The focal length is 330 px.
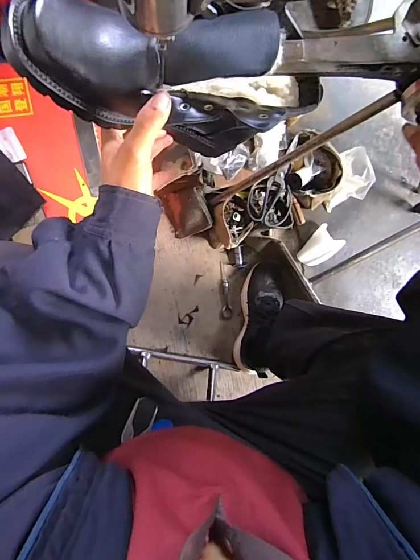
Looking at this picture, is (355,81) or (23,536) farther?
(355,81)

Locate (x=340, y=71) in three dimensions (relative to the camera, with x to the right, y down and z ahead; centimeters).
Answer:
(13.7, -22.0, 35.0)

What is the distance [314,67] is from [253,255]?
48.6 cm

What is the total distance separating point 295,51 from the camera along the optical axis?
1.082ft

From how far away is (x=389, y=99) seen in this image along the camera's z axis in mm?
421

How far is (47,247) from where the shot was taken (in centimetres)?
28.9

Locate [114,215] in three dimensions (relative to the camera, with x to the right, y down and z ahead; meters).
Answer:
(-0.089, -0.060, 0.310)

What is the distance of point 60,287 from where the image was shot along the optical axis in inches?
11.10

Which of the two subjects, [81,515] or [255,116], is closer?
[81,515]

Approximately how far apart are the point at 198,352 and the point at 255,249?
279mm

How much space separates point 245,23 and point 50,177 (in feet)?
1.44

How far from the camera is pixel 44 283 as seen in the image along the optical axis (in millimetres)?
276

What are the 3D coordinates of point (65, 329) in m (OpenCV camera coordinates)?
(-0.134, 0.046, 0.308)

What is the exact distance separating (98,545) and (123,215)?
249mm

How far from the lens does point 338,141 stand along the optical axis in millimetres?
804

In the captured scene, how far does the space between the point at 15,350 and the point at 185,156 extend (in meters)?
0.47

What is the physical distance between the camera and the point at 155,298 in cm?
77.1

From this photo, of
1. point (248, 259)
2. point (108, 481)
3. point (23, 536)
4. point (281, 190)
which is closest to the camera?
point (23, 536)

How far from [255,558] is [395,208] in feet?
2.78

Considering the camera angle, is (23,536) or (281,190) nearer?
(23,536)

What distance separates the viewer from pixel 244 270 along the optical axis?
2.629 feet

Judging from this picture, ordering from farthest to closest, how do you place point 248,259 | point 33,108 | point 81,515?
point 248,259 > point 33,108 > point 81,515

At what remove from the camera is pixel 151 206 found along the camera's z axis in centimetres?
33.2
